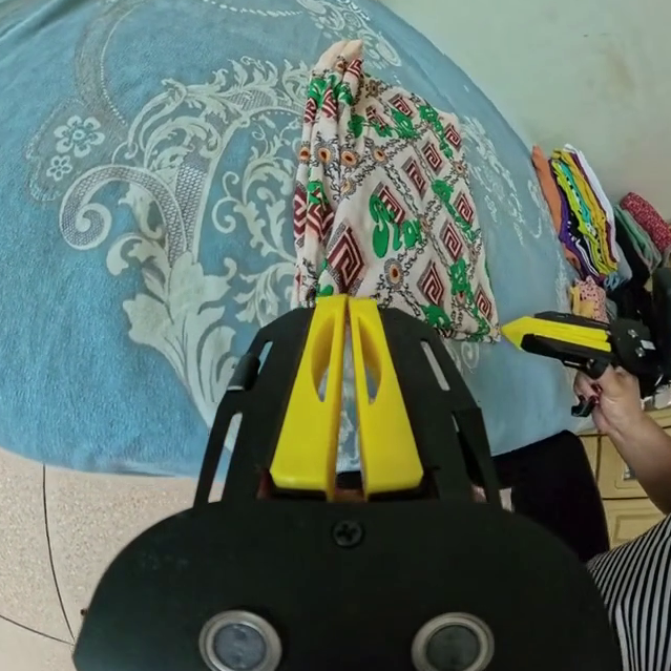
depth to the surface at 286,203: 9 in.
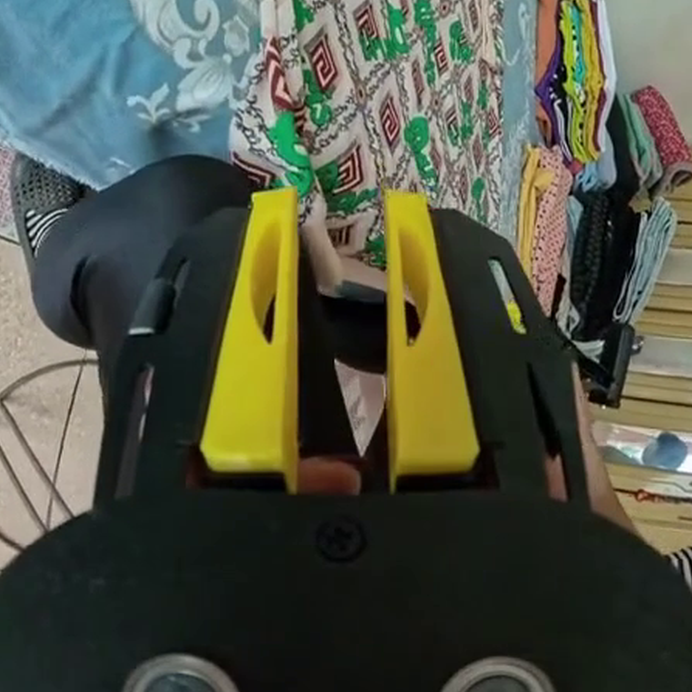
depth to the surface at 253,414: 3 in.
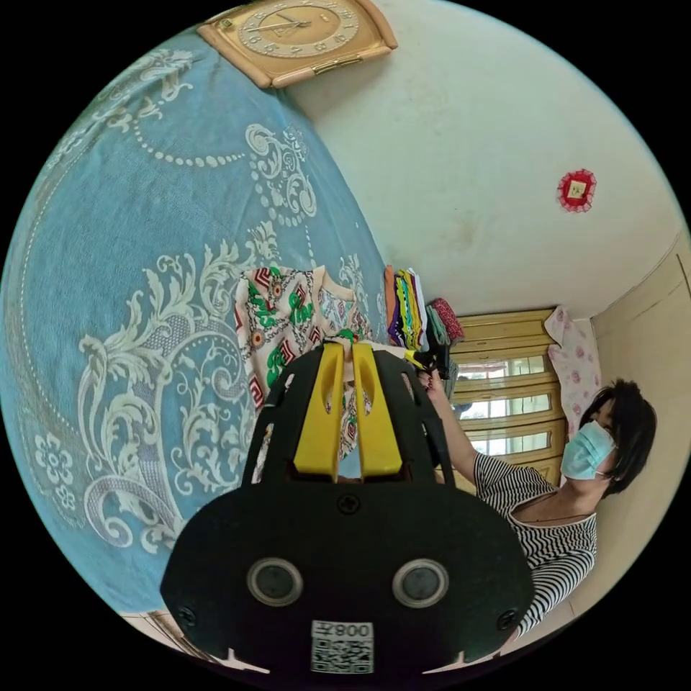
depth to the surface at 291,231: 14 in.
